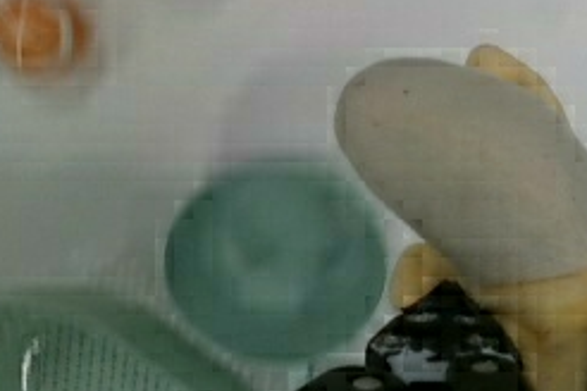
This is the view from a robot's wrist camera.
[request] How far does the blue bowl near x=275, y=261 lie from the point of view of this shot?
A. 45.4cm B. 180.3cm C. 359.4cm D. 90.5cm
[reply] A
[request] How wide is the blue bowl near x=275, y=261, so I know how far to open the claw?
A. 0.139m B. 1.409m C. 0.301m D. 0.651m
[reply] A
